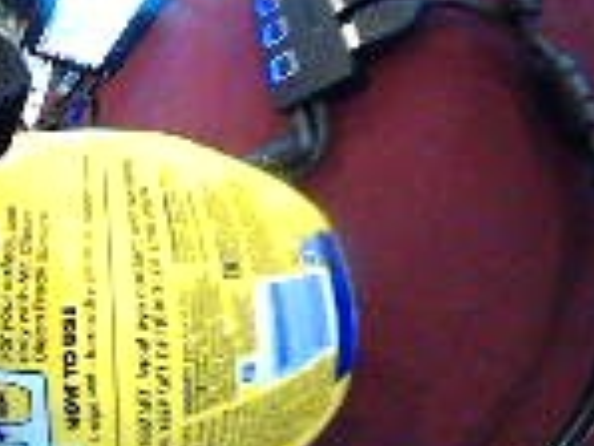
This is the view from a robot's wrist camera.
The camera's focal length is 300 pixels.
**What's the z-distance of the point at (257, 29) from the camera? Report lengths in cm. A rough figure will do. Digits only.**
15

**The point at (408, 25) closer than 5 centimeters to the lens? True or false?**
false

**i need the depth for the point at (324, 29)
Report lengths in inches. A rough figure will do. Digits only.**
4

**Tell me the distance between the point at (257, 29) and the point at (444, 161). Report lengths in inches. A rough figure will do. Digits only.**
5

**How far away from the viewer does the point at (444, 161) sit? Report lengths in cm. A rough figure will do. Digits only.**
10

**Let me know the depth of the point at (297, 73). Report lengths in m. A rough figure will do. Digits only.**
0.12

